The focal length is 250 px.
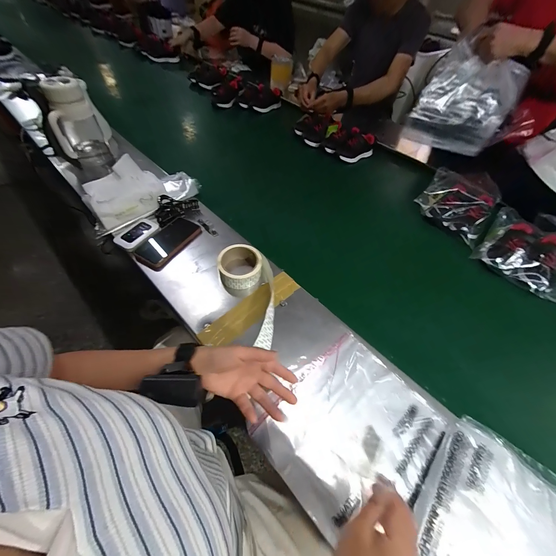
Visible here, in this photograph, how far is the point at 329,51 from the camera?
3.742 ft

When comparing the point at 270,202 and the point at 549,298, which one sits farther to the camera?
the point at 270,202

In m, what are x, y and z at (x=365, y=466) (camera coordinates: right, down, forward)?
(0.128, 0.277, 0.374)

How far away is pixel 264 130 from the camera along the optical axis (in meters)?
1.28

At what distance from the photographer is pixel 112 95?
154.5 centimetres

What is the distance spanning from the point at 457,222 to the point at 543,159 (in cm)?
29.7

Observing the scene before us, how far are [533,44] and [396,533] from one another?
1158 mm

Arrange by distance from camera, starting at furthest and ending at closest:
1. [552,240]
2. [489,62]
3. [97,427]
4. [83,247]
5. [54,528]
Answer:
[83,247], [489,62], [552,240], [97,427], [54,528]

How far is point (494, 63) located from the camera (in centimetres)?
75.9

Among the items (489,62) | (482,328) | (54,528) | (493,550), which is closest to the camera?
(54,528)

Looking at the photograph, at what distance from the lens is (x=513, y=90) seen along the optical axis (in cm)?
74.5

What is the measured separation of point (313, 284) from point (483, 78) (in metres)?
0.86

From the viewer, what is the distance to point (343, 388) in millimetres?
449

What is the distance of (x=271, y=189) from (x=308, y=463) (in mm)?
1258

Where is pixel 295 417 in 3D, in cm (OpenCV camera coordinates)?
(2.9, 23.1, 42.2)

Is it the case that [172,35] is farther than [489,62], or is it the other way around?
[172,35]

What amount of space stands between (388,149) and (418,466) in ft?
3.46

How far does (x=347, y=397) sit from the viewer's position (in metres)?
0.44

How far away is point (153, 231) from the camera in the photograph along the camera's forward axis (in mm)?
624

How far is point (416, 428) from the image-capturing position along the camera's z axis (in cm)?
41.9

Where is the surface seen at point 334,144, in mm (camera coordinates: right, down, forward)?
(221, -522, 994)

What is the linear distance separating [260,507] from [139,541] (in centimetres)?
39.4

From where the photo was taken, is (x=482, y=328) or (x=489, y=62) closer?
(x=482, y=328)
